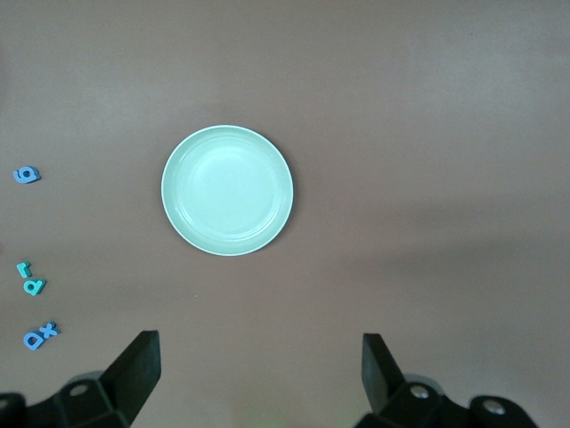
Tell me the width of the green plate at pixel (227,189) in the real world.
Something like 199mm.
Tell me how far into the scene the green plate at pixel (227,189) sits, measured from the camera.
Approximately 538mm.
